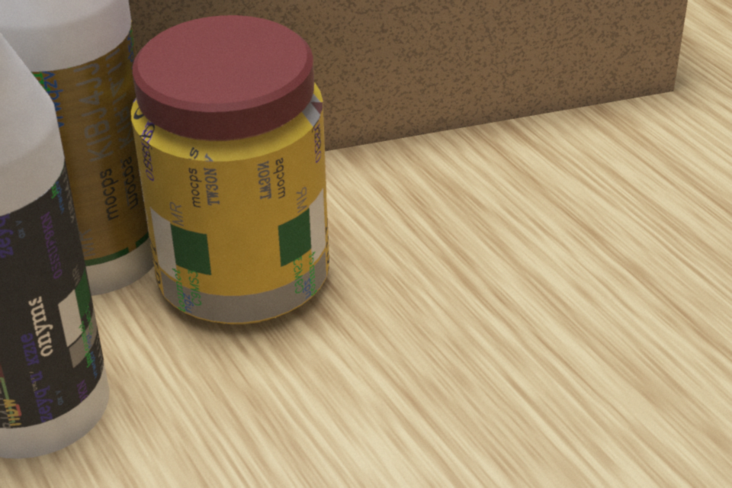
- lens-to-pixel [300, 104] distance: 0.450 m.
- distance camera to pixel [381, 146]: 0.587 m.
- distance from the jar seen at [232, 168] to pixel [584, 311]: 0.149 m.
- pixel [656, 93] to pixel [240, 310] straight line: 0.244 m.
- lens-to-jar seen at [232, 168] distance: 0.444 m.
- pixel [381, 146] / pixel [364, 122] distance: 0.014 m.
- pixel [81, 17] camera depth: 0.441 m.
